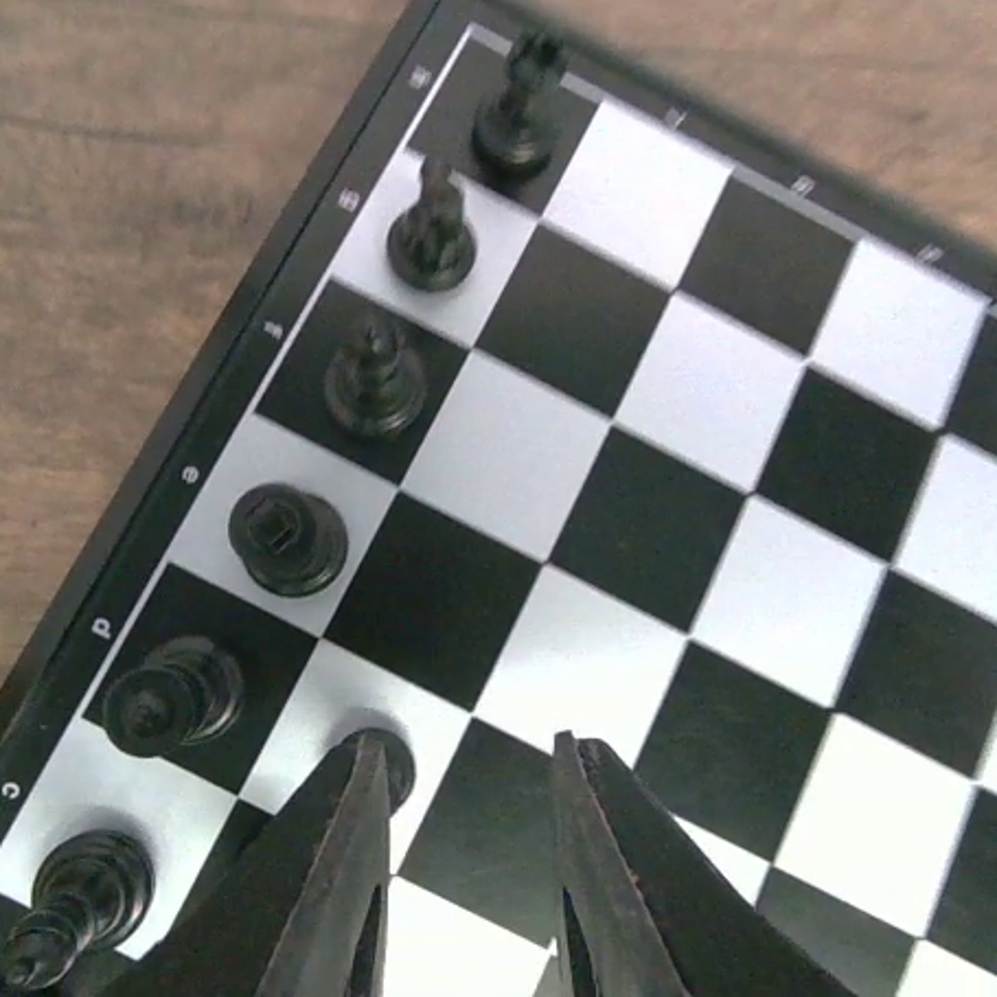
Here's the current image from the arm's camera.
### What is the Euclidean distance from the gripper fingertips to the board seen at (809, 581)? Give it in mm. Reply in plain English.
Around 103 millimetres to the board seen at (809, 581).

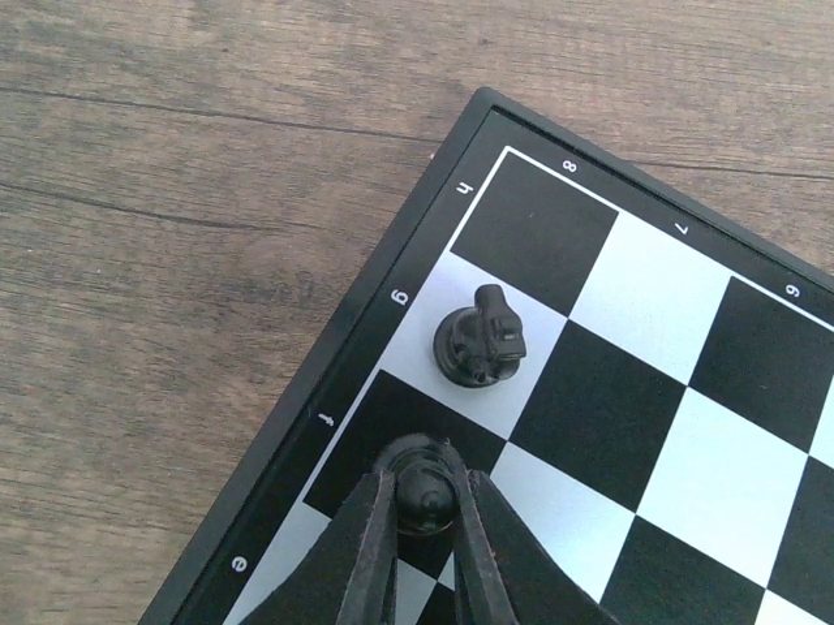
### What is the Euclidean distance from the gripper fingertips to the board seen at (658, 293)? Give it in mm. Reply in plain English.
Around 74 millimetres to the board seen at (658, 293).

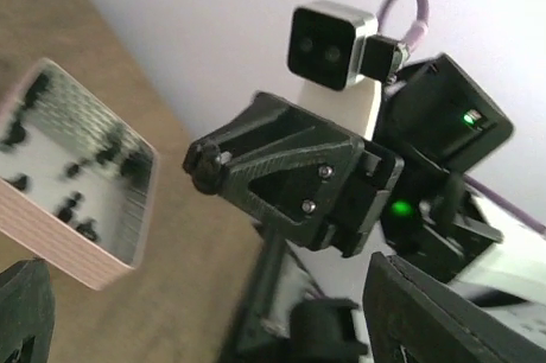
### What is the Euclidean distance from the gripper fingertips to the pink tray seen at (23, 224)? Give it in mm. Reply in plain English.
Around 332 millimetres to the pink tray seen at (23, 224).

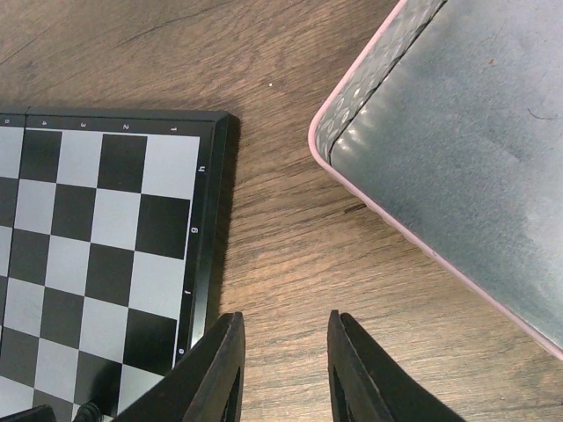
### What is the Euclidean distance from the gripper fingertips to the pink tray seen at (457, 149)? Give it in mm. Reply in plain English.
Around 115 millimetres to the pink tray seen at (457, 149).

